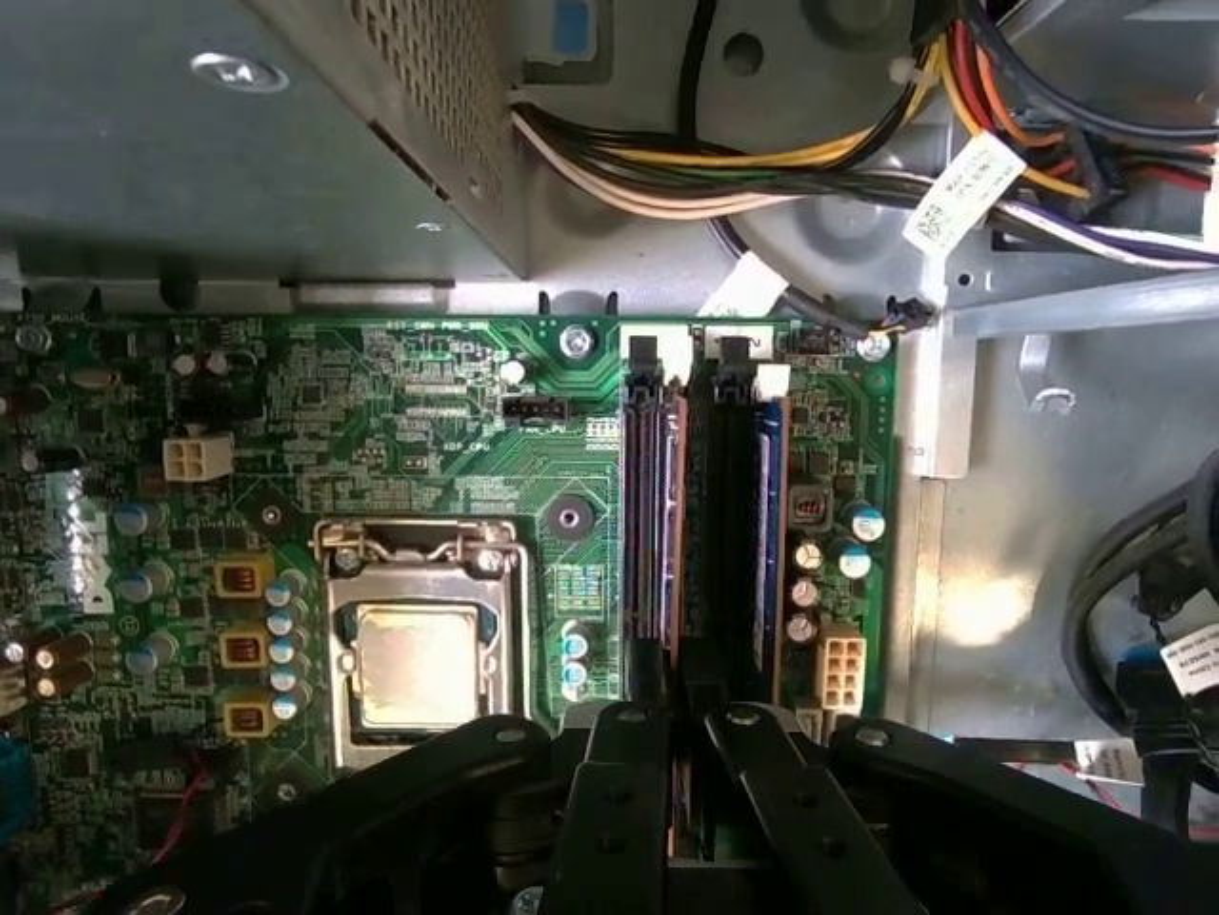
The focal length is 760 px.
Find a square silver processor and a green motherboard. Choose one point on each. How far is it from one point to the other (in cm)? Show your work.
Square silver processor: at (416, 649), depth ≈ 18.8 cm
Green motherboard: at (311, 542), depth ≈ 18.9 cm
Offset in the image plane ≈ 3.8 cm
Depth offset = 18.9 - 18.8 = 0.1 cm
Distance = sqrt(offset in the image plane^2 + depth offset^2) = sqrt(3.8^2 + 0.1^2) = 3.8 cm
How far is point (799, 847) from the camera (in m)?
0.08
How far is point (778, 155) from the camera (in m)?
0.18
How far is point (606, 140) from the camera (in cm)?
16.8
